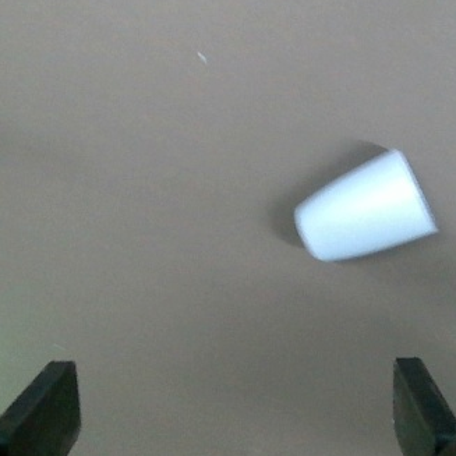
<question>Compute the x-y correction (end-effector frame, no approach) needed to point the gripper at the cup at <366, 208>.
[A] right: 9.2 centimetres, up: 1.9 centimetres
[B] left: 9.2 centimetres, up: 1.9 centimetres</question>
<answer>A</answer>
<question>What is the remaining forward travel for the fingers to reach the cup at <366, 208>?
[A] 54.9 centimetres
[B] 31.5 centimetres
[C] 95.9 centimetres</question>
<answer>B</answer>
